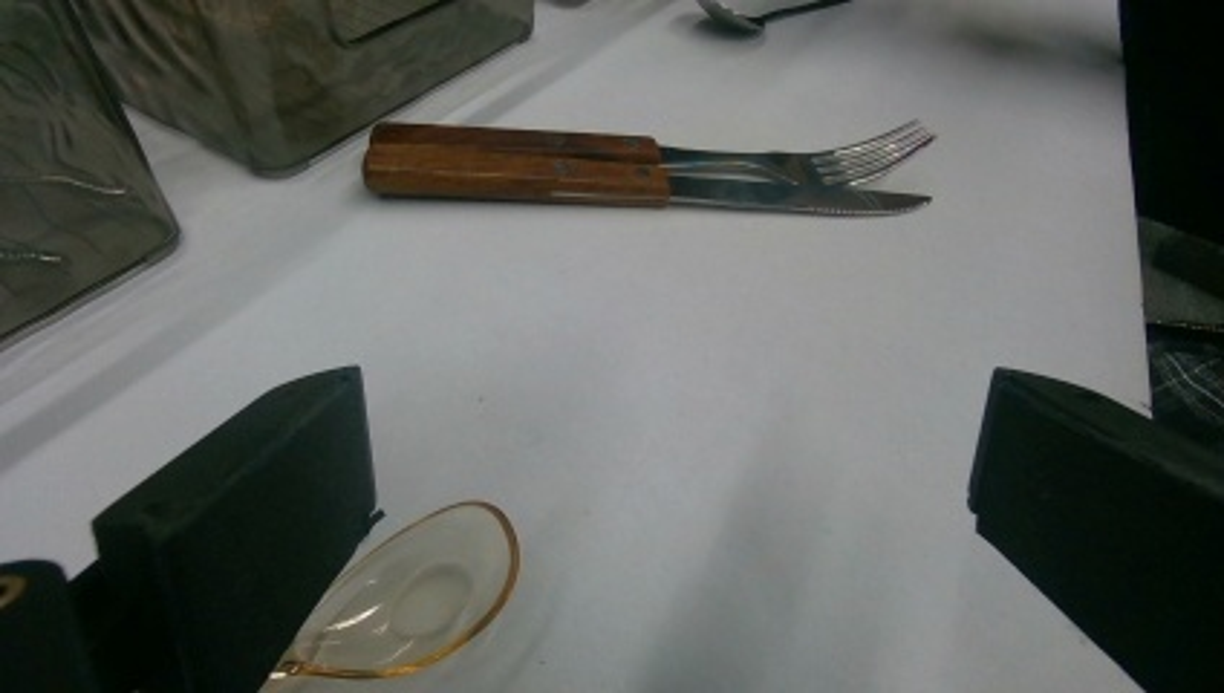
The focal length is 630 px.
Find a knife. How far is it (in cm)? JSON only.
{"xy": [448, 171], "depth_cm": 19.7}
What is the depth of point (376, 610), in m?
0.124
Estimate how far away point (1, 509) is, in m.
0.127
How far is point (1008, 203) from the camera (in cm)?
25.2
